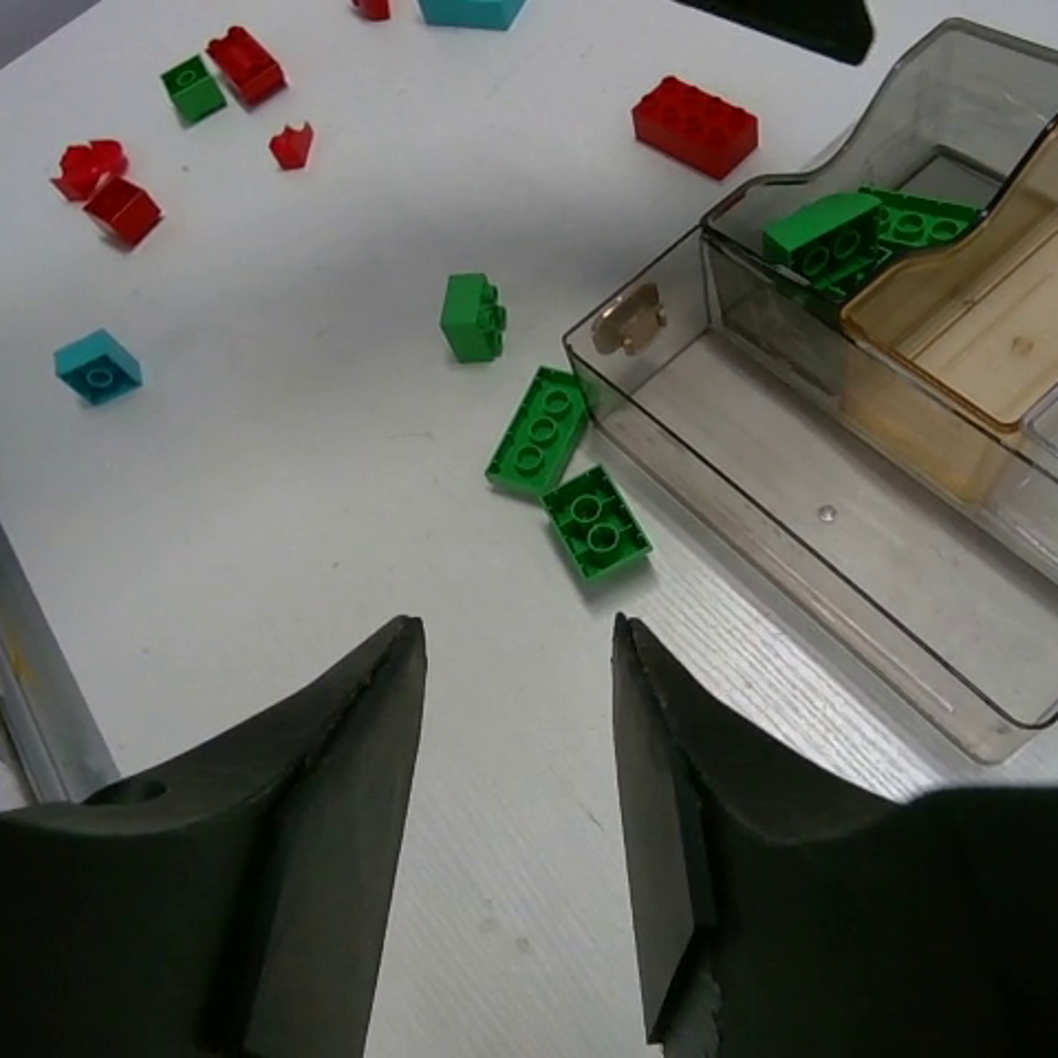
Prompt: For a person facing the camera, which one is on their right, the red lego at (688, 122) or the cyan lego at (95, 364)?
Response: the cyan lego

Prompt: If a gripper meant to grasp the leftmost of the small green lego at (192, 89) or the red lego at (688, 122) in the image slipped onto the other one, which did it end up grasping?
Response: the red lego

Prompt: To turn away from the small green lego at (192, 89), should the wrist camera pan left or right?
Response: right

